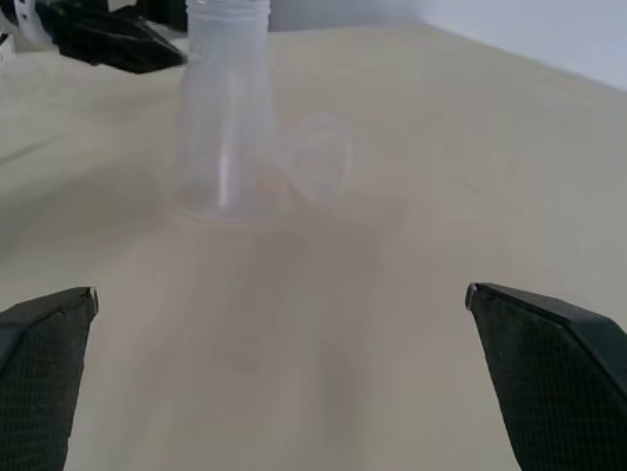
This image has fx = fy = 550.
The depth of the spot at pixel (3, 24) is 13.0 in.
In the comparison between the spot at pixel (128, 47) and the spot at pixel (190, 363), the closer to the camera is the spot at pixel (190, 363).
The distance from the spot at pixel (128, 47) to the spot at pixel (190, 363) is 7.5 in.
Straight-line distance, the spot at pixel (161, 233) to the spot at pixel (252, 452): 6.5 in.
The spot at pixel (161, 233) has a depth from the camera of 12.7 in.
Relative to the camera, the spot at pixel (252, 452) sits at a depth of 7.8 in.
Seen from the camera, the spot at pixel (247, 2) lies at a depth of 11.4 in.
